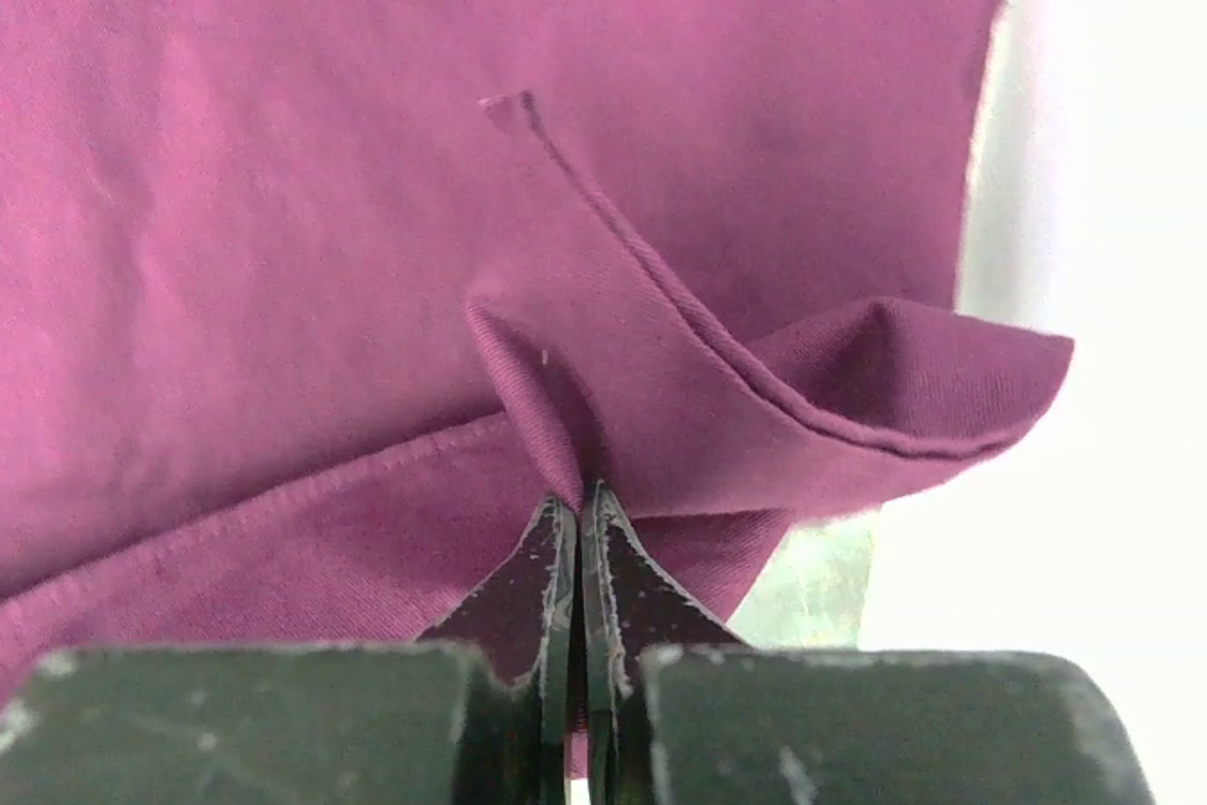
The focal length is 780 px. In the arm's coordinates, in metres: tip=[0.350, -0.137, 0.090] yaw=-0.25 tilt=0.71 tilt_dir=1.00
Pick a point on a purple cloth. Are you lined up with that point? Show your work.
Purple cloth: pixel (277, 299)
Spot straight below the gripper: (519, 427)
Offset right in the image ~ -0.060 m
Offset up in the image ~ 0.034 m
Image right, in the arm's axes = (cos(yaw), sin(yaw)) = (cos(-0.25), sin(-0.25)) = (0.969, -0.247)
Image up, in the arm's axes = (-sin(yaw), cos(yaw)) = (0.247, 0.969)
Move = offset right * image right + offset up * image up = -0.060 * (0.969, -0.247) + 0.034 * (0.247, 0.969) = (-0.050, 0.048) m
Goal = tip + move = (0.350, -0.137) + (-0.050, 0.048) = (0.300, -0.089) m
Distance to move = sqrt((-0.050)**2 + 0.048**2) = 0.069 m
Lined up (within 0.02 m)? 0.069 >= 0.02, so no
